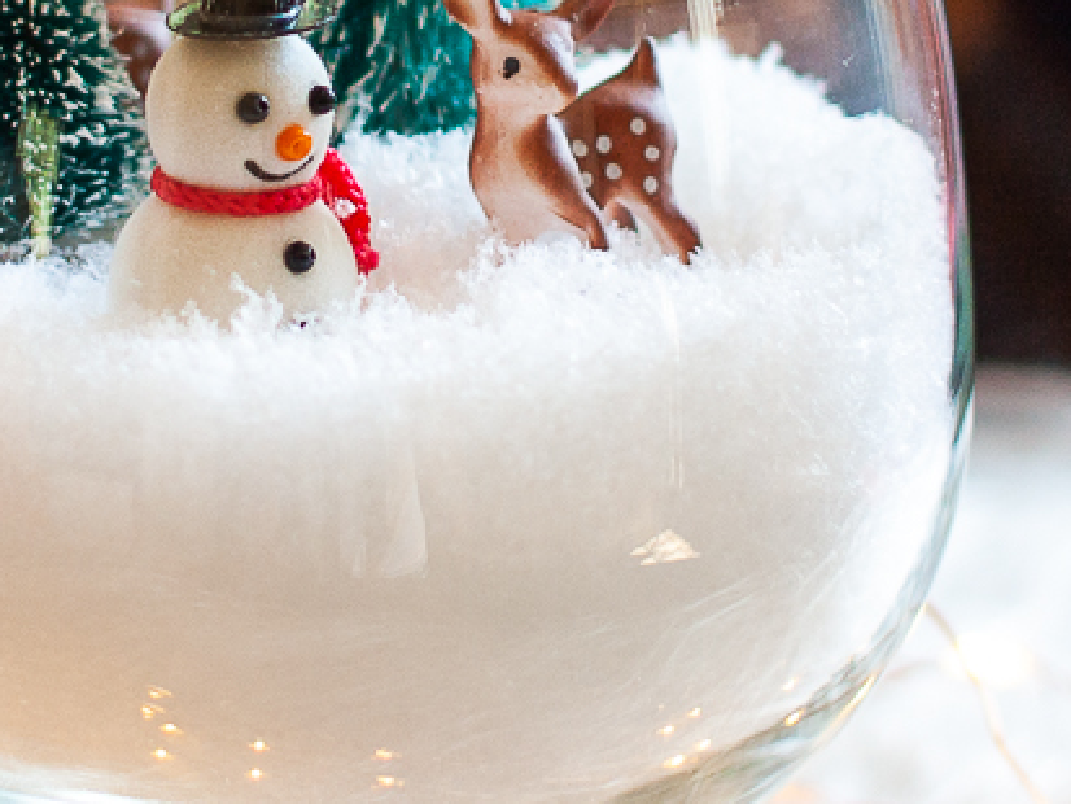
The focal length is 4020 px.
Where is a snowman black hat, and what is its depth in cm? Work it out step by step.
Location: (247, 6)
Edge pixels: (172, 14), (322, 9)
Size in the image = sqrt((322 - 172)^2 + (14 - 9)^2) = 150 px
Real size: about 1.1 cm
Distance = focal length * real size / size in the image = 4020 * 1.1 / 150 = 29.5 cm
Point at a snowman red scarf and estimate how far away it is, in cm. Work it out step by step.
Location: (286, 201)
Edge pixels: (149, 185), (366, 211)
Size in the image = sqrt((366 - 149)^2 + (211 - 185)^2) = 219 px
Real size: about 1.6 cm
Distance = focal length * real size / size in the image = 4020 * 1.6 / 219 = 29.4 cm
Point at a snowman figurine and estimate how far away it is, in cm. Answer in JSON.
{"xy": [242, 164], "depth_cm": 28.9}
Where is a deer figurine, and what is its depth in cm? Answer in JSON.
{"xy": [527, 105], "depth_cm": 29.7}
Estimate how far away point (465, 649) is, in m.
0.29
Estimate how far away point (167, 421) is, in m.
0.29
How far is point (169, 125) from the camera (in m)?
0.29
